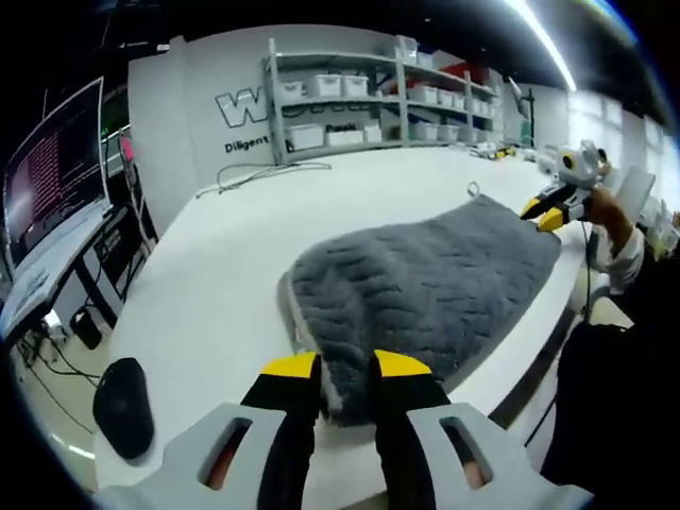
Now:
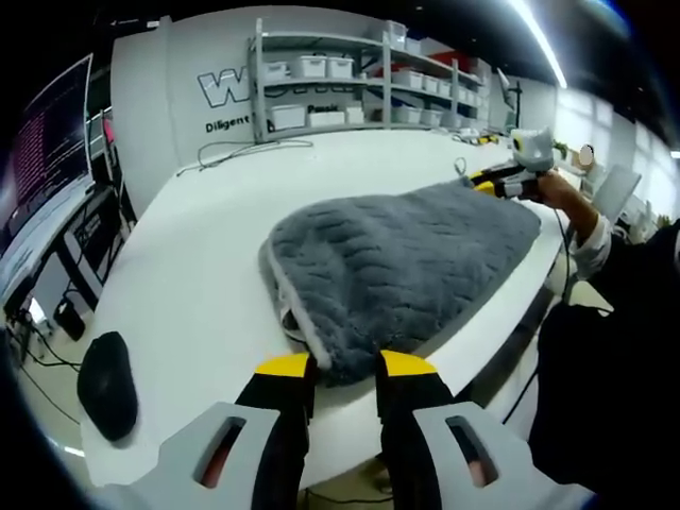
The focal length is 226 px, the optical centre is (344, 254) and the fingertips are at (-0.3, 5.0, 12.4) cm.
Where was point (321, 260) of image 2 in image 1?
[340, 300]
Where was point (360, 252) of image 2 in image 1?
[379, 293]
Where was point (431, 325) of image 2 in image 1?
[449, 366]
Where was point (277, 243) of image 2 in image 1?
[297, 281]
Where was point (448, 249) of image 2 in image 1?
[468, 283]
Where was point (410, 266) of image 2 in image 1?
[429, 305]
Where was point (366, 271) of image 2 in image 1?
[384, 314]
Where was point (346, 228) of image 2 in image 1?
[366, 267]
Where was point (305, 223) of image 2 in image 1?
[325, 260]
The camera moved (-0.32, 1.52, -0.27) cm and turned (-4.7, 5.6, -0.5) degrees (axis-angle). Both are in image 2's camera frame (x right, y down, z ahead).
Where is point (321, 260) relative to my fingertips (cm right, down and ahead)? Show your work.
In image 1: (340, 300)
Lens distortion: small
With the camera's turn undone = (340, 300) rotated by (4.7, -5.6, 0.5) degrees = (318, 281)
Parallax in y = 281 − 260 = 21 px
Pixels from centre = 281 − 254 = 27 px
Depth = (focal length × move down − pixels from centre × move ahead) ÷ parallax = (226 × 1.52 − 27 × (-0.27)) ÷ 21 = (343.52 − (-7.29)) ÷ 21 = 350.81 ÷ 21 = 16.7 cm
Right of the camera = (x − centre x) × depth ÷ focal length = (321 − 344) × 16.7 ÷ 226 = -1.7 cm
Down from the camera = (y − centre y) × depth ÷ focal length = (260 − 254) × 16.7 ÷ 226 = 0.4 cm
Offset = (right, down, depth) − fingertips = (-1.7, 0.4, 16.7) − (-0.3, 5.0, 12.4) = (-1.4, -4.6, 4.3) cm
Would closing now pinch that exact spot? no
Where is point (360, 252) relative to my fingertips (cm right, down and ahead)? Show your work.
In image 1: (379, 293)
Lens distortion: small
With the camera's turn undone = (379, 293) rotated by (4.7, -5.6, 0.5) degrees = (356, 274)
Parallax in y = 274 − 252 = 22 px
Pixels from centre = 274 − 254 = 20 px
Depth = (focal length × move down − pixels from centre × move ahead) ÷ parallax = (226 × 1.52 − 20 × (-0.27)) ÷ 22 = (343.52 − (-5.4)) ÷ 22 = 348.92 ÷ 22 = 15.9 cm
Right of the camera = (x − centre x) × depth ÷ focal length = (360 − 344) × 15.9 ÷ 226 = 1.1 cm
Down from the camera = (y − centre y) × depth ÷ focal length = (252 − 254) × 15.9 ÷ 226 = -0.1 cm
Offset = (right, down, depth) − fingertips = (1.1, -0.1, 15.9) − (-0.3, 5.0, 12.4) = (1.4, -5.1, 3.5) cm
Would closing now pinch that exact spot? no
